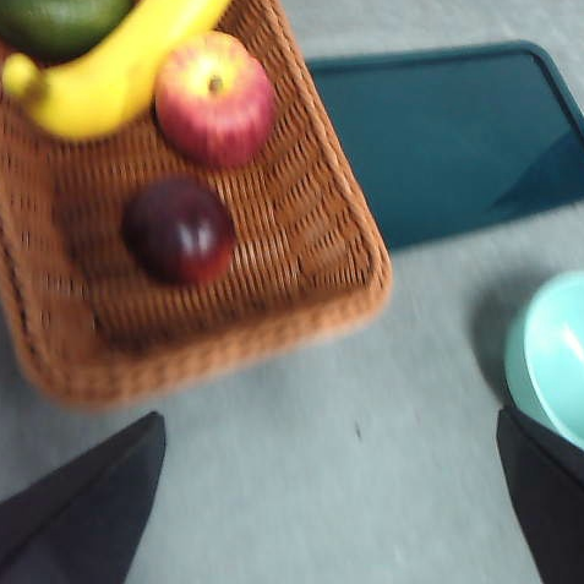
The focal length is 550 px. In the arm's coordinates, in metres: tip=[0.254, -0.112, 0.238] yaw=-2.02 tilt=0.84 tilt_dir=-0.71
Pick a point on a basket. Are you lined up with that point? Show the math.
Basket: pixel (337, 258)
Spot straight below the gripper: (228, 504)
Error right in the picture ≈ 0.050 m
Error up in the picture ≈ 0.138 m
Picture right, in the arm's axes = (cos(yaw), sin(yaw)) = (cos(-2.02), sin(-2.02)) = (-0.434, -0.901)
Picture up, in the arm's axes = (-sin(yaw), cos(yaw)) = (0.901, -0.434)
Move = error right * picture right + error up * picture up = 0.050 * (-0.434, -0.901) + 0.138 * (0.901, -0.434) = (0.103, -0.105) m
Target = tip + move = (0.254, -0.112) + (0.103, -0.105) = (0.357, -0.217) m
Distance to move = sqrt(0.103^2 + (-0.105)^2) = 0.147 m
Lined up (within 0.02 m)? 0.147 >= 0.02, so no
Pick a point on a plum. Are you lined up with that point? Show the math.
Plum: pixel (179, 230)
Spot straight below the gripper: (228, 504)
Error right in the picture ≈ -0.044 m
Error up in the picture ≈ 0.124 m
Picture right, in the arm's axes = (cos(yaw), sin(yaw)) = (cos(-2.02), sin(-2.02)) = (-0.434, -0.901)
Picture up, in the arm's axes = (-sin(yaw), cos(yaw)) = (0.901, -0.434)
Move = error right * picture right + error up * picture up = -0.044 * (-0.434, -0.901) + 0.124 * (0.901, -0.434) = (0.131, -0.014) m
Target = tip + move = (0.254, -0.112) + (0.131, -0.014) = (0.385, -0.126) m
Distance to move = sqrt(0.131^2 + (-0.014)^2) = 0.132 m
Lined up (within 0.02 m)? 0.132 >= 0.02, so no
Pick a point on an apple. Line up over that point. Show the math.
Apple: pixel (216, 98)
Spot straight below the gripper: (228, 504)
Error right in the picture ≈ -0.034 m
Error up in the picture ≈ 0.206 m
Picture right, in the arm's axes = (cos(yaw), sin(yaw)) = (cos(-2.02), sin(-2.02)) = (-0.434, -0.901)
Picture up, in the arm's axes = (-sin(yaw), cos(yaw)) = (0.901, -0.434)
Move = error right * picture right + error up * picture up = -0.034 * (-0.434, -0.901) + 0.206 * (0.901, -0.434) = (0.200, -0.059) m
Target = tip + move = (0.254, -0.112) + (0.200, -0.059) = (0.454, -0.171) m
Distance to move = sqrt(0.200^2 + (-0.059)^2) = 0.209 m
Already lined up (within 0.02 m)? 0.209 >= 0.02, so no
